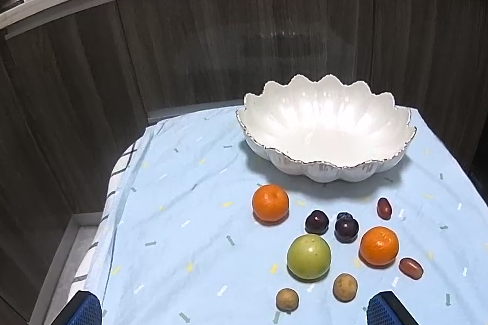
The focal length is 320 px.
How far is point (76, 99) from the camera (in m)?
0.763
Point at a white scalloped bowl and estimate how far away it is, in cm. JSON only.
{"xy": [327, 130], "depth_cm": 55.2}
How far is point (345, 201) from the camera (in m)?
0.424
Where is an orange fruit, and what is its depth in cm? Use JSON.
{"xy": [379, 244], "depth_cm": 32.7}
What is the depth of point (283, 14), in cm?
63.1
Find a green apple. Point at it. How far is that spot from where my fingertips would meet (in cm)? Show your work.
Where the fingertips would meet: at (233, 286), depth ≈ 13.1 cm
Green apple: at (309, 253), depth ≈ 32.3 cm
Forward = object depth − fingertip depth = 32.3 − 13.1 = 19.2 cm
Right of the fingertips ≈ 7.8 cm
Down from the fingertips ≈ 1.8 cm
Distance = √(forward² + right² + down²) = √(19.2² + 7.8² + 1.8²) = 20.8 cm
